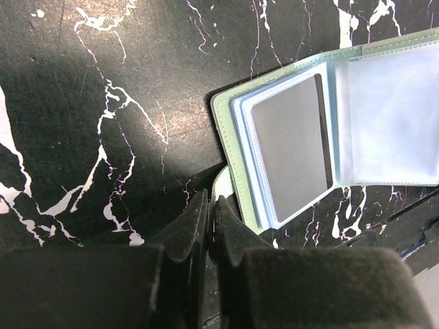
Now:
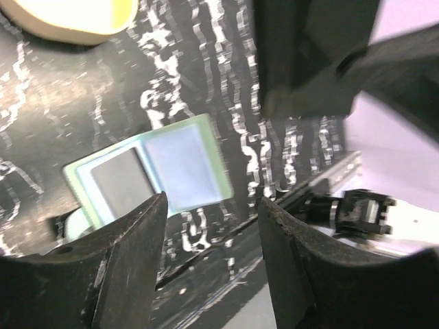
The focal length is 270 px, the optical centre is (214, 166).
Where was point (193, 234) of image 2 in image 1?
[347, 216]
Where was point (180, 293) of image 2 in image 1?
hidden
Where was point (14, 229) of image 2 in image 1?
[126, 199]
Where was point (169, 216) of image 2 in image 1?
[328, 191]
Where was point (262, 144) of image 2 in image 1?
out of view
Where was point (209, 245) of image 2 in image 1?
[360, 231]
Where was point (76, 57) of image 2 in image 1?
out of view
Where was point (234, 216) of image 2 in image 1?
[401, 196]
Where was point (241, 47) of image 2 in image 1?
out of view
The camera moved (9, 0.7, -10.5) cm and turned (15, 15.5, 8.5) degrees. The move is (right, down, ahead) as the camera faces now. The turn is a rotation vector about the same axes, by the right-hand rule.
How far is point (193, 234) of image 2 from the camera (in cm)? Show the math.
Same point in image 1: (347, 216)
Lens distortion: small
With the camera's turn undone = (347, 216) rotated by (-15, -15.5, -8.5) degrees = (282, 271)
Parallax in x = 282 − 193 = 89 px
Pixels from centre = 282 − 214 = 68 px
Depth = (focal length × move right − pixels from centre × move ahead) ÷ parallax = (270 × 9 − 68 × (-10.5)) ÷ 89 = (2430 − (-714)) ÷ 89 = 3144 ÷ 89 = 35.3 cm
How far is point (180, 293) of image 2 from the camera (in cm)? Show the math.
Same point in image 1: hidden, so can't triangulate
Estimated depth ≈ 34.2 cm
